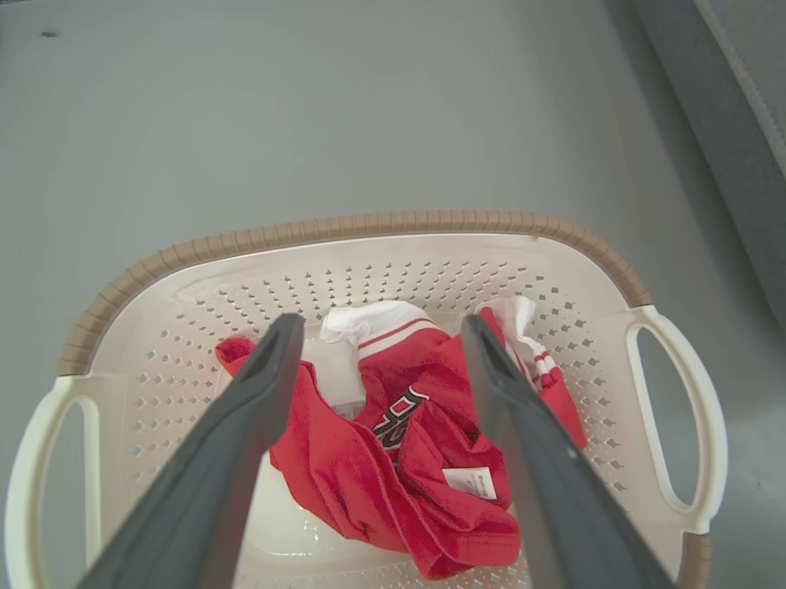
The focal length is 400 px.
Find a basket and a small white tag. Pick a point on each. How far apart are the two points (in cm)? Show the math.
Basket: pixel (361, 225), depth ≈ 22.1 cm
Small white tag: pixel (472, 483), depth ≈ 23.4 cm
Difference in the image plane ≈ 16.3 cm
Depth difference = 23.4 - 22.1 = 1.3 cm
Total distance = √(difference in the image plane² + depth difference²) = √(16.3² + 1.3²) = 16.4 cm
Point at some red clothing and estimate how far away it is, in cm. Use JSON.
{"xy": [419, 457], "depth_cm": 23.6}
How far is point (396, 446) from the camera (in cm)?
25.8
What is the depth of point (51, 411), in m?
0.158
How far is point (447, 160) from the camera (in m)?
0.409
